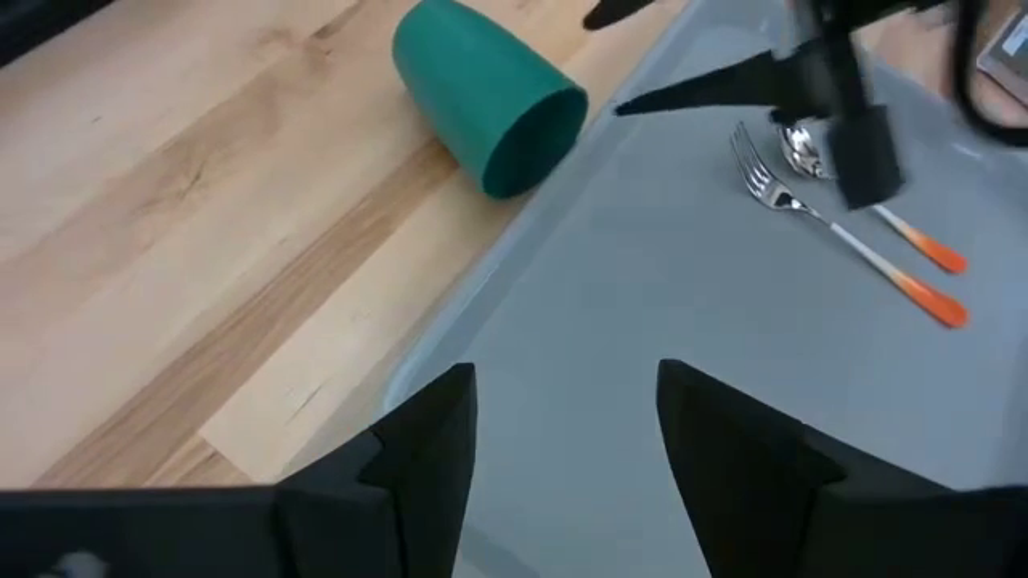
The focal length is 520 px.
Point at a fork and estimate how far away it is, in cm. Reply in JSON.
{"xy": [768, 190], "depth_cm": 36.0}
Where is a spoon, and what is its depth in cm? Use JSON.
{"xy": [800, 153], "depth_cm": 36.5}
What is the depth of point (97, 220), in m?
0.276
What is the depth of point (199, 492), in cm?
3.6
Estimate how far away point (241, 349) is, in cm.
27.0
